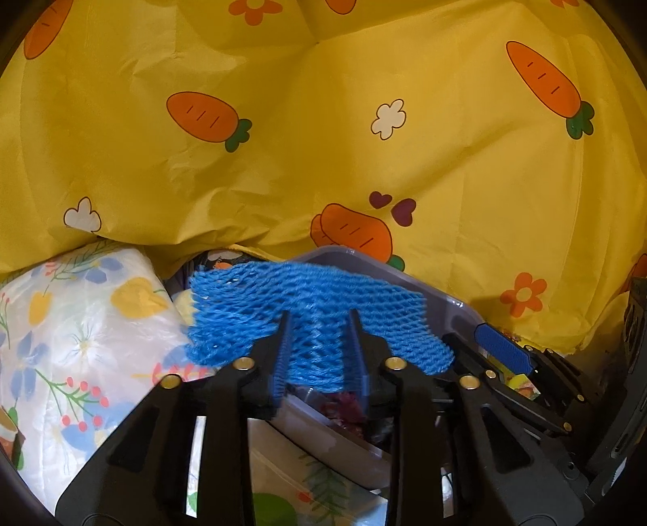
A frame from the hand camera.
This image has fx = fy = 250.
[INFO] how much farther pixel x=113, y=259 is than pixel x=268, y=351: 184 millimeters
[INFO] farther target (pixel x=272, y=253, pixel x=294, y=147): pixel x=272, y=253
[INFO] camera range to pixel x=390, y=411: 65 millimeters
